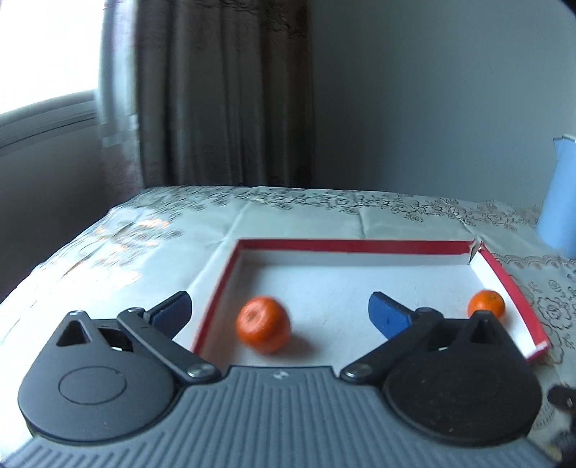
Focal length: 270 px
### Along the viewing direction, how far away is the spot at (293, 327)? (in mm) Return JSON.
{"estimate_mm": 232}

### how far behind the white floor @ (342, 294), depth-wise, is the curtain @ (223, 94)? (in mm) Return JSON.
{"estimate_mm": 462}

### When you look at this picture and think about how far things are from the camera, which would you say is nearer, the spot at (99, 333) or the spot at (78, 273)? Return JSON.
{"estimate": "spot at (99, 333)"}

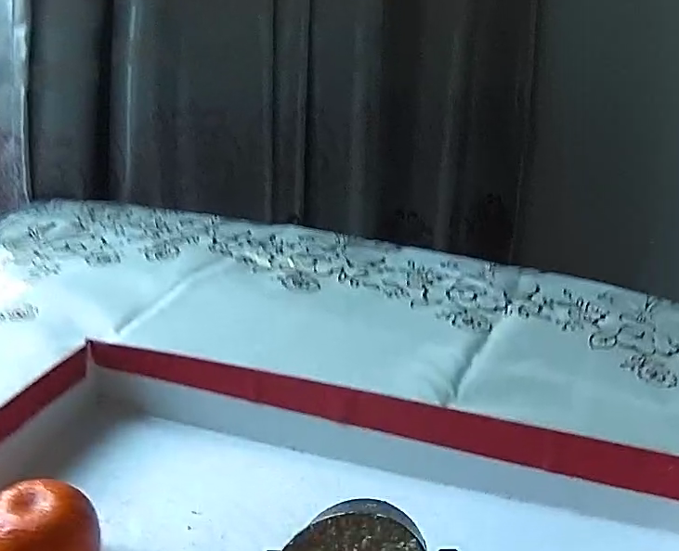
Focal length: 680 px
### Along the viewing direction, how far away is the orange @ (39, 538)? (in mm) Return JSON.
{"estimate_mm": 202}

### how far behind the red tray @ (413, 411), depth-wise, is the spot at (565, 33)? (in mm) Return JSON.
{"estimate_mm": 823}

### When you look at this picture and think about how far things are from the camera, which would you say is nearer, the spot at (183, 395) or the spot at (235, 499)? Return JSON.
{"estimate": "spot at (235, 499)"}

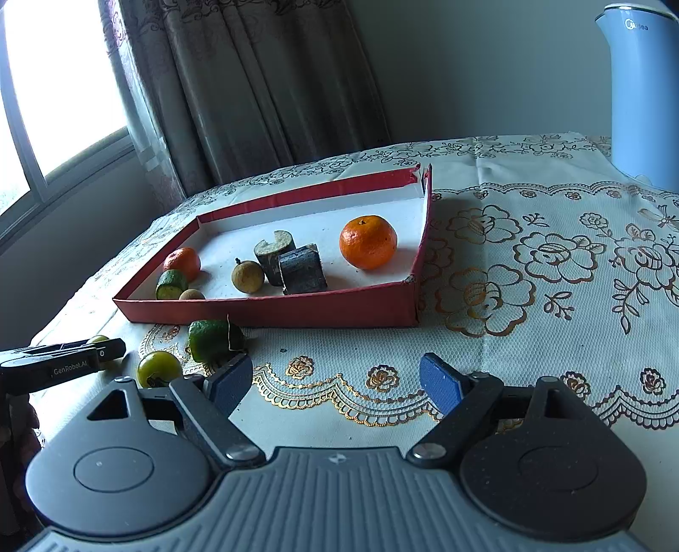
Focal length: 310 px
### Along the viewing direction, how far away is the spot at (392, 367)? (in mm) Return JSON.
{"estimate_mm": 170}

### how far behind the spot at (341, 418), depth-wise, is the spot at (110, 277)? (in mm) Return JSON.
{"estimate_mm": 310}

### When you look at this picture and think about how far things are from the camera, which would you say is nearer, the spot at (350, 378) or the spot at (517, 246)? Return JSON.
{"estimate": "spot at (350, 378)"}

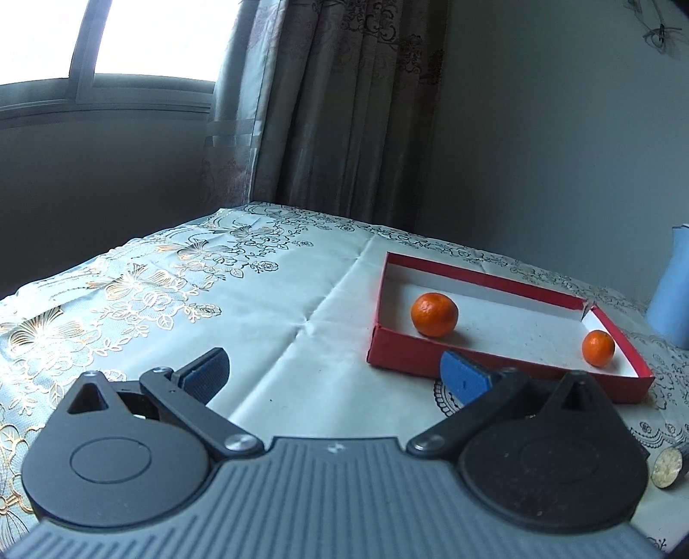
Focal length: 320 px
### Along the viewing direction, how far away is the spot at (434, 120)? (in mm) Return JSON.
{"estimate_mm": 1208}

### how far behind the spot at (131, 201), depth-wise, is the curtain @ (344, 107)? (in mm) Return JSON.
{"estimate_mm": 156}

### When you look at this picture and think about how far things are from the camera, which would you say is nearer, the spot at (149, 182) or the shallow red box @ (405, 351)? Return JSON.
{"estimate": "shallow red box @ (405, 351)"}

